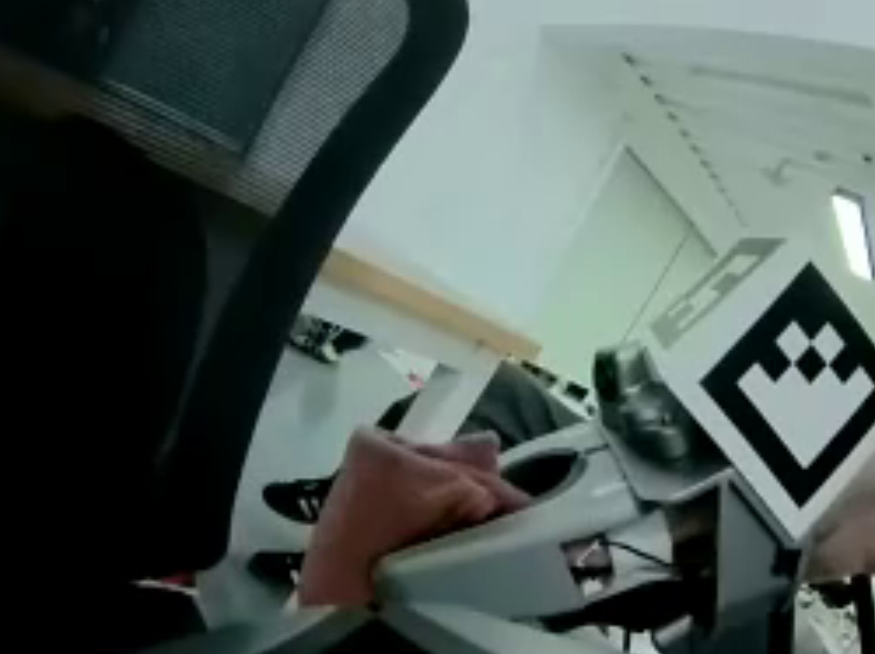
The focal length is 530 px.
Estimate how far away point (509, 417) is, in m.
0.990
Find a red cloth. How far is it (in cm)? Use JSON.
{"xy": [400, 494], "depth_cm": 18.8}
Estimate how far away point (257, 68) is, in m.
0.311
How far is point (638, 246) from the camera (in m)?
4.111
